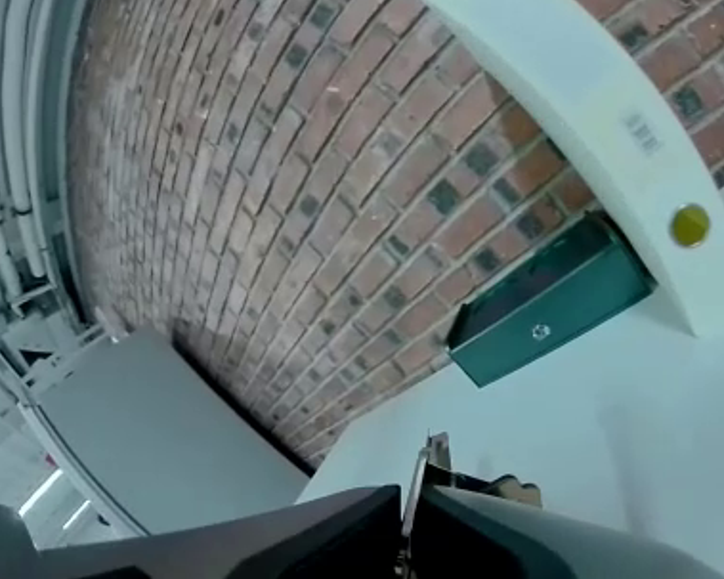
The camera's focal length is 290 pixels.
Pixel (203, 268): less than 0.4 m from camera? No.
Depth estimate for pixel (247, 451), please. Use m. 0.897 m.
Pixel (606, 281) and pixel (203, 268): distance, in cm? 90.4 cm.
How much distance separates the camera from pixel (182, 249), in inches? 32.4 in.
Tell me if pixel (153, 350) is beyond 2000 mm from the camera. No.
